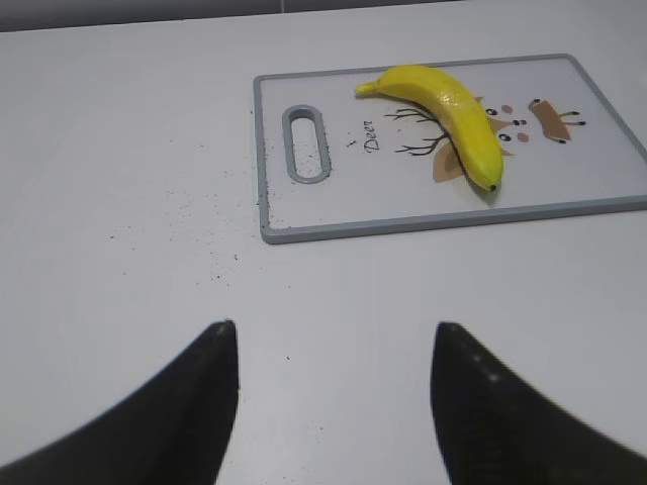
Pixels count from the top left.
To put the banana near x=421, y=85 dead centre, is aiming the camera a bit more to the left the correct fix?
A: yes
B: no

B

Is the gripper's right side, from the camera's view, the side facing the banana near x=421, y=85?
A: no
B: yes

B

